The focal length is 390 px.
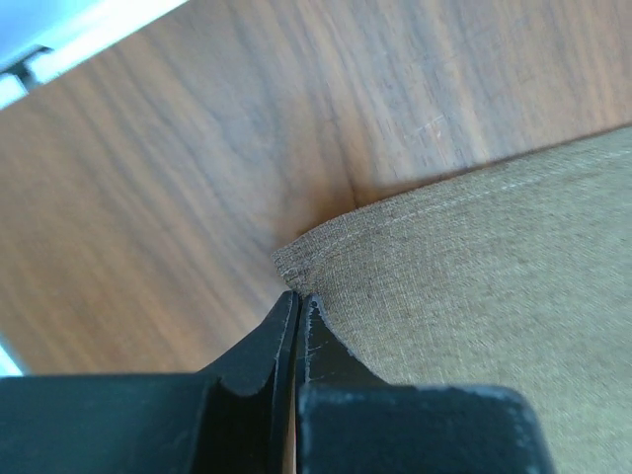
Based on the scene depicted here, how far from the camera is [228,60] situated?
0.143 metres

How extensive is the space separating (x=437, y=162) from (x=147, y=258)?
0.425ft

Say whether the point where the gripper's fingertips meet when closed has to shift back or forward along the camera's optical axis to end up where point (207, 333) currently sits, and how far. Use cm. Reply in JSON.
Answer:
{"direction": "forward", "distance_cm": 3.1}

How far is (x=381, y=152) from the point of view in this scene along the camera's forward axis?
149 millimetres

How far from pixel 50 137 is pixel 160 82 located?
53mm

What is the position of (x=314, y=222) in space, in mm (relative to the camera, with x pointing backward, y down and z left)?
(-159, -7, 3)

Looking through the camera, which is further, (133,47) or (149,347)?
(149,347)

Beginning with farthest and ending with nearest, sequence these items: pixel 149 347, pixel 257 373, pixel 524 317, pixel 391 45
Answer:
pixel 149 347
pixel 524 317
pixel 391 45
pixel 257 373

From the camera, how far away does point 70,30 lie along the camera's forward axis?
0.146 metres

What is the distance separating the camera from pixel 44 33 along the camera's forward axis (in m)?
0.147

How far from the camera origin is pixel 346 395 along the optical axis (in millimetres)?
33

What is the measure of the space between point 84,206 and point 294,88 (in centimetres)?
10.3

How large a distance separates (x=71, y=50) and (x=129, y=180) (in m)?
0.052

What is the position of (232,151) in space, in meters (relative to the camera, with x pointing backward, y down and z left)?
(-0.153, -0.035, 0.036)

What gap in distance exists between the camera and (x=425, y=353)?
0.169 meters

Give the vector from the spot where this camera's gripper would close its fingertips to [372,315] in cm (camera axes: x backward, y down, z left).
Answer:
(-1.7, 0.8, -3.0)

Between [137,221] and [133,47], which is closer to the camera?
[133,47]

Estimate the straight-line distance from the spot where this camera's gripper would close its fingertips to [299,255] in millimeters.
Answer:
22

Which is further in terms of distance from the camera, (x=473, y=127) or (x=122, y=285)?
(x=122, y=285)

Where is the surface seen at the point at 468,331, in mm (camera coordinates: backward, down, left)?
(-165, 39, -63)

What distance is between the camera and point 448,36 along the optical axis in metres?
0.136

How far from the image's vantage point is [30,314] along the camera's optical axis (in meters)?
0.182

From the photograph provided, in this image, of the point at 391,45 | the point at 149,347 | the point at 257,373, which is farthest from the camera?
the point at 149,347

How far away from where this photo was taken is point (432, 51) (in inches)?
5.42

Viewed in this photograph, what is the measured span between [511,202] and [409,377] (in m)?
0.087

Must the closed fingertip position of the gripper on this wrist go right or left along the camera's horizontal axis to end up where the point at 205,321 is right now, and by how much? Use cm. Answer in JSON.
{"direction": "left", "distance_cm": 4.6}

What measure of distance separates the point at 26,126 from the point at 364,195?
0.141 m
